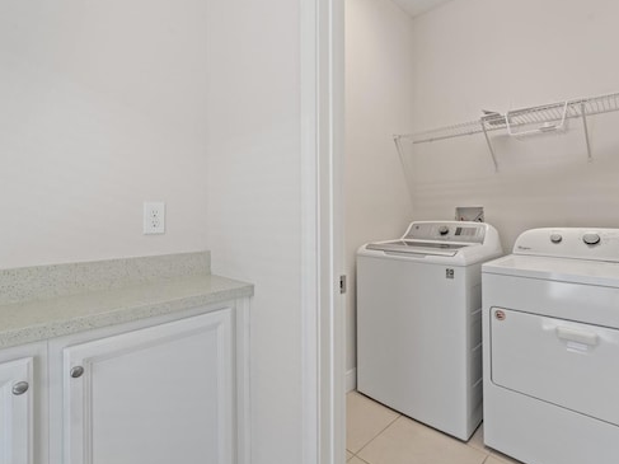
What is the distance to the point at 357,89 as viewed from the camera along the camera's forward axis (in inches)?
81.9

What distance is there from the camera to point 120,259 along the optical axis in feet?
3.91

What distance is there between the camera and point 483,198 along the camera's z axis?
7.32ft

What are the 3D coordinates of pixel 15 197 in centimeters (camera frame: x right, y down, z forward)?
(-88, -11, 100)

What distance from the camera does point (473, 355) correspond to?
1.65m

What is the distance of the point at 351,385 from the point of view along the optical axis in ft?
6.94

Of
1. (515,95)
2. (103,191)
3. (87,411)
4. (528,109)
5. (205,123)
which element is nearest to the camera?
(87,411)

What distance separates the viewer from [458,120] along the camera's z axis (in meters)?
2.33

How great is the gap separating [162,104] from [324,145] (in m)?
0.74

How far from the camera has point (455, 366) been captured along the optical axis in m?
1.62

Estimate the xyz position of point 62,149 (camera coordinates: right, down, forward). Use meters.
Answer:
(-0.80, -0.27, 1.07)

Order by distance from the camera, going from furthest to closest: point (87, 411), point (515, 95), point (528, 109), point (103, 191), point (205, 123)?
1. point (515, 95)
2. point (528, 109)
3. point (205, 123)
4. point (103, 191)
5. point (87, 411)

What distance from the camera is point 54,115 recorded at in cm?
105

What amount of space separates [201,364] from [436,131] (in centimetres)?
210

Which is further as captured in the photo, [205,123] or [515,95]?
[515,95]

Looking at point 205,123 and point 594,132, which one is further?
point 594,132

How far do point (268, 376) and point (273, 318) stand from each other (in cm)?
20

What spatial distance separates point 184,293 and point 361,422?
1.30 metres

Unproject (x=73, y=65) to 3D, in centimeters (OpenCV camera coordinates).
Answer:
(-78, -55, 108)

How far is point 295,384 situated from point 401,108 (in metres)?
2.12

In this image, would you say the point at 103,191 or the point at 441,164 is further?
the point at 441,164

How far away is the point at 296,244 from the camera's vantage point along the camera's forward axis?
39.5 inches

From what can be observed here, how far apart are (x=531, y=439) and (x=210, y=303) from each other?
146 cm
